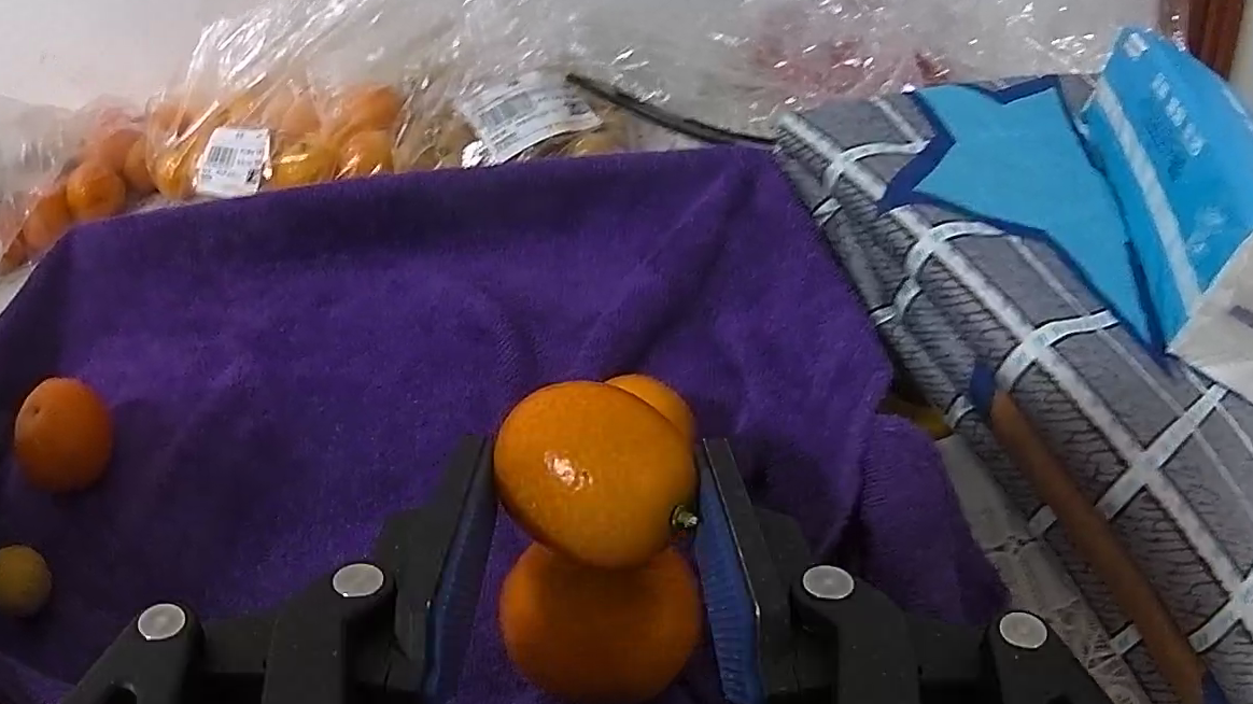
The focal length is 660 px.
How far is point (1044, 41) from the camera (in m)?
0.30
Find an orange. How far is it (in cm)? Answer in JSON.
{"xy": [594, 470], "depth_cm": 10.6}
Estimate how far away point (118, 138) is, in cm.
33.8
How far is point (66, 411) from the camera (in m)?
0.17
